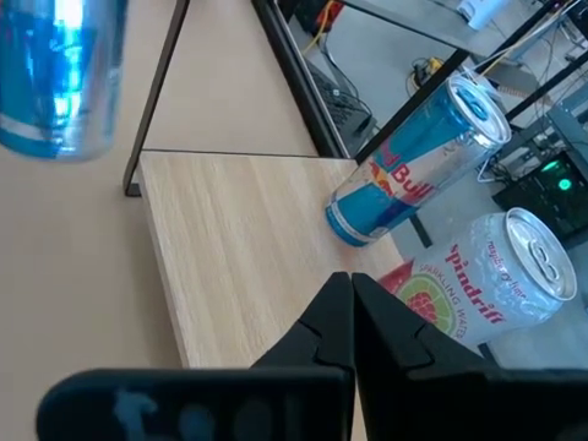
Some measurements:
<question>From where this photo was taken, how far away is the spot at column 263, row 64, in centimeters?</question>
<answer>48.2</answer>
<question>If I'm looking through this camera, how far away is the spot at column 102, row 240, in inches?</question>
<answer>10.9</answer>
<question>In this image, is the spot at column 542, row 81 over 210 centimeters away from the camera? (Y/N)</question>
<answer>Y</answer>
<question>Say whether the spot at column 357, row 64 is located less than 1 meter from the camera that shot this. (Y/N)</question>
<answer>N</answer>
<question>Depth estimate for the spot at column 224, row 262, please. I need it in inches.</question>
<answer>10.1</answer>
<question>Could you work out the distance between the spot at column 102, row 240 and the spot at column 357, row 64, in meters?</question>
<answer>2.468</answer>
